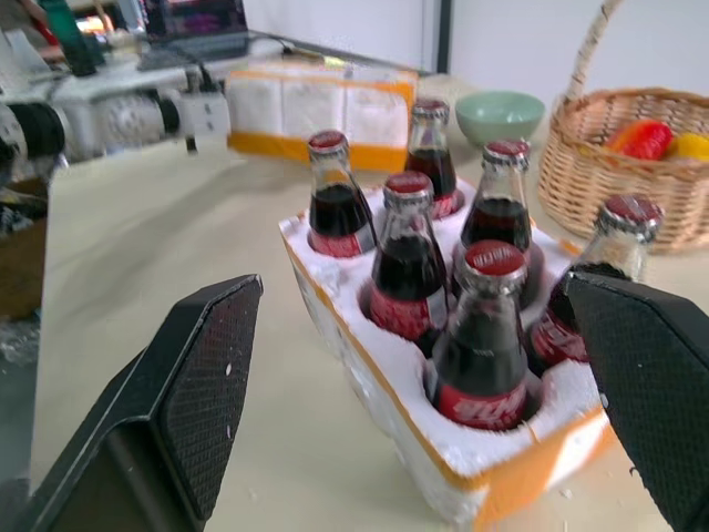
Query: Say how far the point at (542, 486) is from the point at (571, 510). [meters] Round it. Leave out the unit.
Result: 0.03
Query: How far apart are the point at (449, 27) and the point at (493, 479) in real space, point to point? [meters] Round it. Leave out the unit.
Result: 1.08
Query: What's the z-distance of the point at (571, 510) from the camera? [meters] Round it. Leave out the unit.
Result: 0.27
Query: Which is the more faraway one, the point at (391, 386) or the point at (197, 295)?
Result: point at (391, 386)
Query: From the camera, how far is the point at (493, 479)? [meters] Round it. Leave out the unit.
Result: 0.22
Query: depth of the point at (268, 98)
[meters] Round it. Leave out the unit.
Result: 0.54
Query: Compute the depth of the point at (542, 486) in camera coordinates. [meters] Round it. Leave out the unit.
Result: 0.27
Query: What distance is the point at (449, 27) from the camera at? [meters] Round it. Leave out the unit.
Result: 1.04
